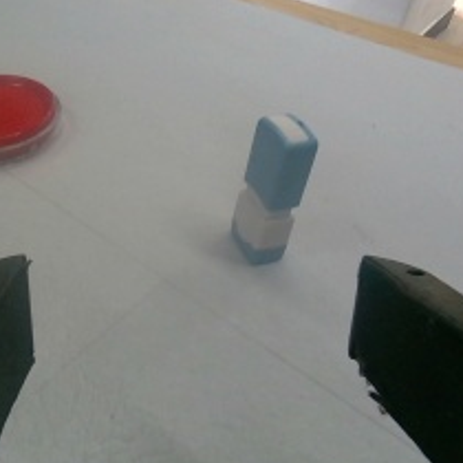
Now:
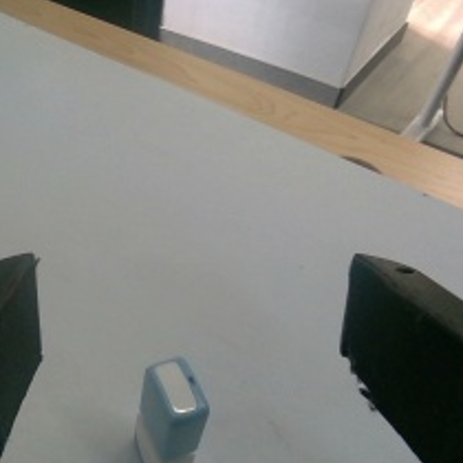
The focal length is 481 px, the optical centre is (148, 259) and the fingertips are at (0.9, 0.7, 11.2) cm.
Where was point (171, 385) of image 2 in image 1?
[284, 126]
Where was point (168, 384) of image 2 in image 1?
[281, 125]
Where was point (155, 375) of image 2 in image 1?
[268, 122]
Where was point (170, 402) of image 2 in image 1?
[284, 133]
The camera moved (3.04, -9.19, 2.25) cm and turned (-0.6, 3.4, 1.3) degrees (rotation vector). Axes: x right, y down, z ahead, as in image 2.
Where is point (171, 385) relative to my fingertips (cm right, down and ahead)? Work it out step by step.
Match in image 1: (284, 126)
Lens distortion: small
Corrected for the turn = (284, 126) rotated by (0.6, -3.4, -1.3) degrees = (251, 120)
Disparity in y = 120 − 385 = -265 px
Pixels from centre = 120 − 259 = -139 px
Depth = (focal length × move down − pixels from centre × move ahead) / disparity = (481 × (-9.19) − (-139) × 2.25) / (-265) = (-4420.39 − (-312.75)) / (-265) = -4107.64 / (-265) = 15.5 cm
Right of the camera = (x − centre x) × depth / focal length = (171 − 148) × 15.5 / 481 = 0.7 cm
Down from the camera = (y − centre y) × depth / focal length = (385 − 259) × 15.5 / 481 = 4.1 cm
From the fingertips = (right, down, depth) − fingertips = (0.7, 4.1, 15.5) − (0.9, 0.7, 11.2) = (-0.2, 3.4, 4.3) cm
If I closed now, would that point be between the fingertips? no
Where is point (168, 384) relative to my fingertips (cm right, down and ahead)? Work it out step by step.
Match in image 1: (281, 125)
Lens distortion: small
Corrected for the turn = (281, 125) rotated by (0.6, -3.4, -1.3) degrees = (248, 119)
Disparity in y = 119 − 384 = -265 px
Pixels from centre = 119 − 259 = -140 px
Depth = (focal length × move down − pixels from centre × move ahead) / disparity = (481 × (-9.19) − (-140) × 2.25) / (-265) = (-4420.39 − (-315)) / (-265) = -4105.39 / (-265) = 15.5 cm
Right of the camera = (x − centre x) × depth / focal length = (168 − 148) × 15.5 / 481 = 0.6 cm
Down from the camera = (y − centre y) × depth / focal length = (384 − 259) × 15.5 / 481 = 4.0 cm
From the fingertips = (right, down, depth) − fingertips = (0.6, 4.0, 15.5) − (0.9, 0.7, 11.2) = (-0.3, 3.3, 4.3) cm
If I closed now, would that point be between the fingertips? no
